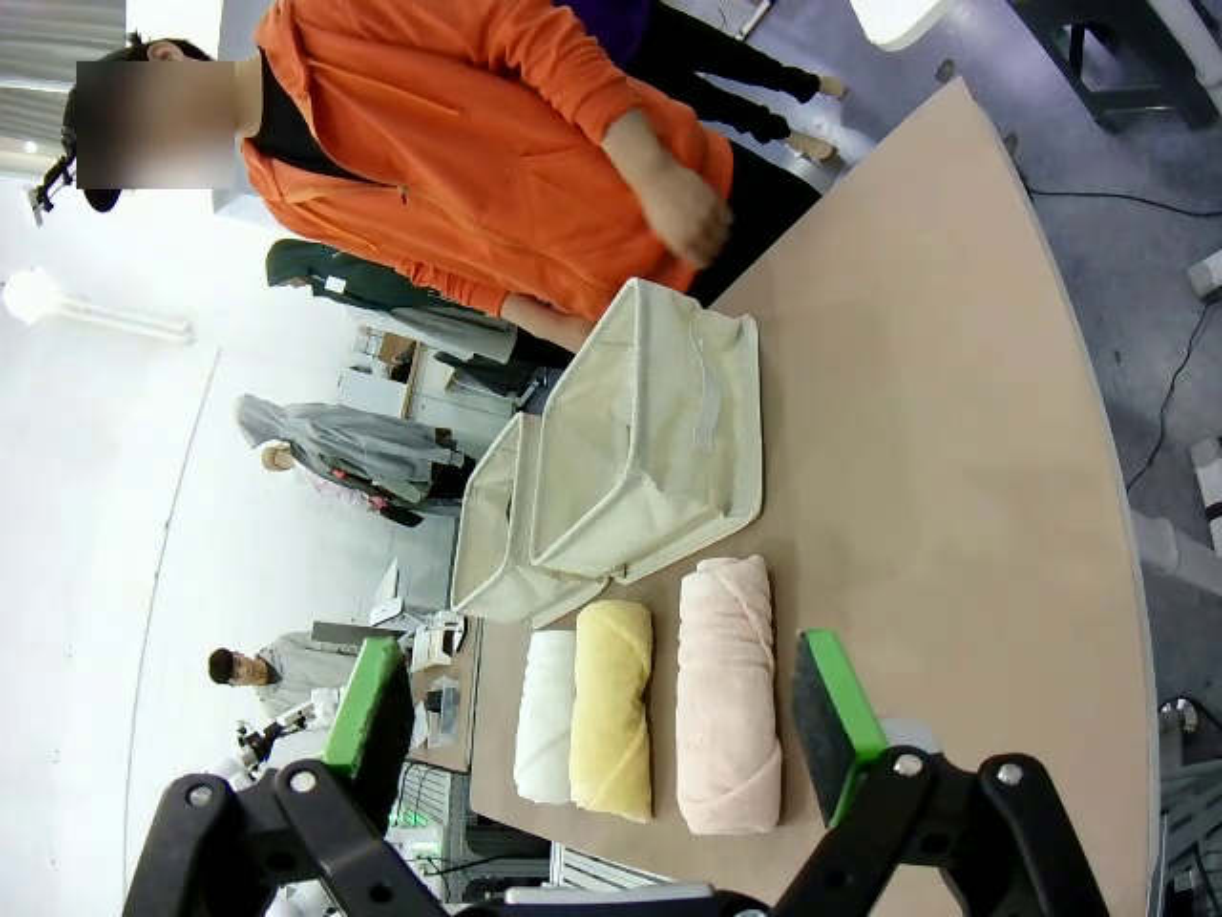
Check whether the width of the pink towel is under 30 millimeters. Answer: nope
